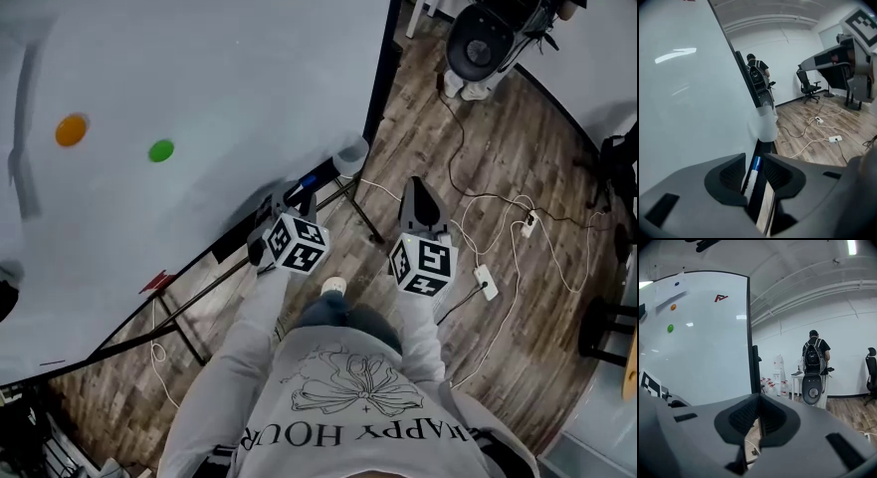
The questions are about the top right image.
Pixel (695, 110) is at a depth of 78 millimetres.
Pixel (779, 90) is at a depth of 2375 millimetres.
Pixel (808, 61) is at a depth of 107 millimetres.
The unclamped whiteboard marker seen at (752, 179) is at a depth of 136 millimetres.
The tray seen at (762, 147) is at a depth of 226 millimetres.
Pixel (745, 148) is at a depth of 173 millimetres.
